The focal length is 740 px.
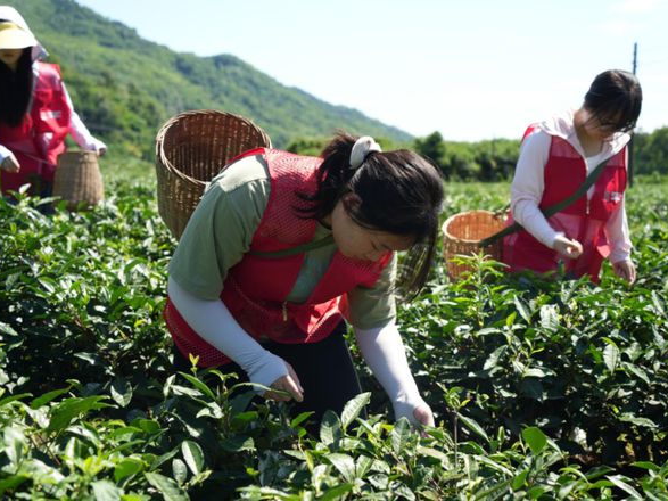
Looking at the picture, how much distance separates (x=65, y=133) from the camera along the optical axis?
4242 mm

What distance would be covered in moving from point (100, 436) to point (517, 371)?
45.8 inches

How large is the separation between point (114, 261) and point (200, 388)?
1678 millimetres

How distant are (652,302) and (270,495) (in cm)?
158

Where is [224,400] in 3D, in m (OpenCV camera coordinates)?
(-0.23, 0.31, 1.54)

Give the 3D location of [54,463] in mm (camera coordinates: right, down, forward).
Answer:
(-498, 379, 1319)

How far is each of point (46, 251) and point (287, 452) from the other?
1539 millimetres

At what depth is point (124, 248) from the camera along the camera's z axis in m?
3.45

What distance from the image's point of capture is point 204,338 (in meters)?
1.97

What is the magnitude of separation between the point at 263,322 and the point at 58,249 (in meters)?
1.06

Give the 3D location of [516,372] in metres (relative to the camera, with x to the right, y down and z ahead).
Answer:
(0.51, 0.35, 2.08)

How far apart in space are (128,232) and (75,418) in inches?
101

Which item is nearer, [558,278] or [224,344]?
[224,344]

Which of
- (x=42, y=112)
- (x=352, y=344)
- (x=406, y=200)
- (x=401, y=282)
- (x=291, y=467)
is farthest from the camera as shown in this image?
(x=42, y=112)

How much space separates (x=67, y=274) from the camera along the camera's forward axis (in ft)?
7.98

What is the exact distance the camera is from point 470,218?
3.80 meters

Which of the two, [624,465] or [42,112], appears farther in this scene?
[42,112]

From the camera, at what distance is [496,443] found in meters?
1.55

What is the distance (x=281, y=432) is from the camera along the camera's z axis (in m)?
1.55

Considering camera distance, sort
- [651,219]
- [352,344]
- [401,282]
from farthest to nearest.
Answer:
[651,219] > [352,344] > [401,282]

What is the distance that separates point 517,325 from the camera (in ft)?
7.13

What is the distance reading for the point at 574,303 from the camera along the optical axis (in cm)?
235

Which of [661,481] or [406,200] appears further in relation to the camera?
[406,200]
